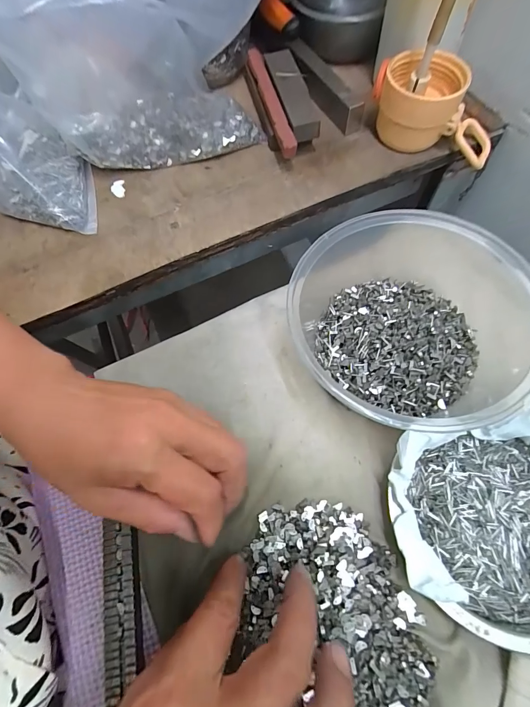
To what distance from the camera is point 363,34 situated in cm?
31.7

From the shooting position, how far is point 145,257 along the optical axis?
0.274m

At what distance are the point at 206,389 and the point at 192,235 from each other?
0.422 feet

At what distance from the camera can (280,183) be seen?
0.295 metres

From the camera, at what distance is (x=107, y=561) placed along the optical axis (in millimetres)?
205

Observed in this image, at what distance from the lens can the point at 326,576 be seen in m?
0.192

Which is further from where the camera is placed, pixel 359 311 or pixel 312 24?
pixel 312 24

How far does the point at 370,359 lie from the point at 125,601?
0.686 feet

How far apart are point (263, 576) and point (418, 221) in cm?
23.8

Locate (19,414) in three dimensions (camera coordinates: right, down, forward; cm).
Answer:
(-12.2, 3.0, 16.9)

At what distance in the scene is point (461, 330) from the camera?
0.764 ft

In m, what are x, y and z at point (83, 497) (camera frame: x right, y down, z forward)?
(-0.088, 0.070, 0.165)

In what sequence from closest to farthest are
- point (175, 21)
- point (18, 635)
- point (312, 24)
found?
1. point (18, 635)
2. point (175, 21)
3. point (312, 24)

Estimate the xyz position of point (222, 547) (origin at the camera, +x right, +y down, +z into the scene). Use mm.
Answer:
(-26, 118, 207)

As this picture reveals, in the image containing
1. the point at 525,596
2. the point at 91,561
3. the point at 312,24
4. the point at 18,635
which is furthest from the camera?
the point at 312,24

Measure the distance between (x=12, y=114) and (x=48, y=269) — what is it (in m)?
0.134

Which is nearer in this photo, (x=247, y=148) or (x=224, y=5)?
(x=224, y=5)

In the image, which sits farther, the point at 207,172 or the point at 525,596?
the point at 207,172

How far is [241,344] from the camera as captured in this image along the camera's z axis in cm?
26.7

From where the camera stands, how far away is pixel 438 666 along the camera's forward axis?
7.05 inches

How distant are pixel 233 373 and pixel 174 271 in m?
0.101

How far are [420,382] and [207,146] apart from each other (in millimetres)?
269

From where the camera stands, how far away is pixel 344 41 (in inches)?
12.78
